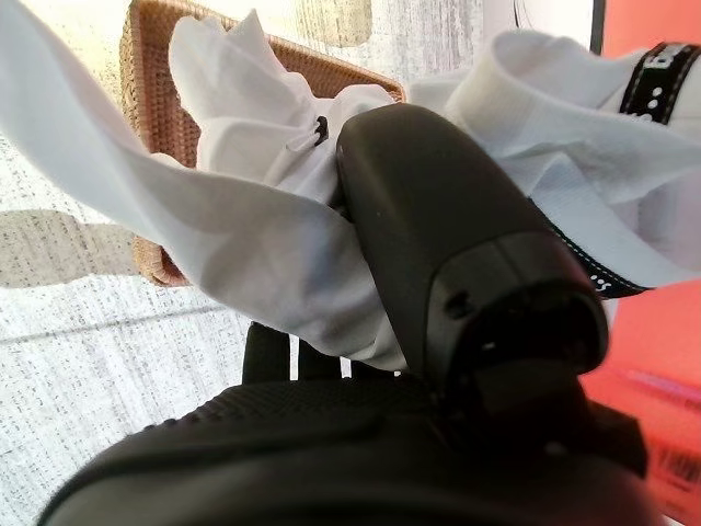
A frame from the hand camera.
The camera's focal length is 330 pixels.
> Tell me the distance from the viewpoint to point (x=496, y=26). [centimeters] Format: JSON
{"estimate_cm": 136.6}
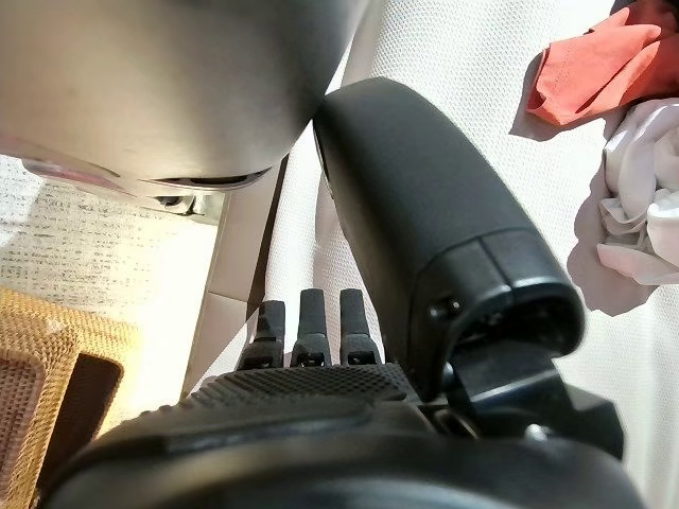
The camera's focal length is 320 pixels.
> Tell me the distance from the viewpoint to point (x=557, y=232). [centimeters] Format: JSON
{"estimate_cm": 31.4}
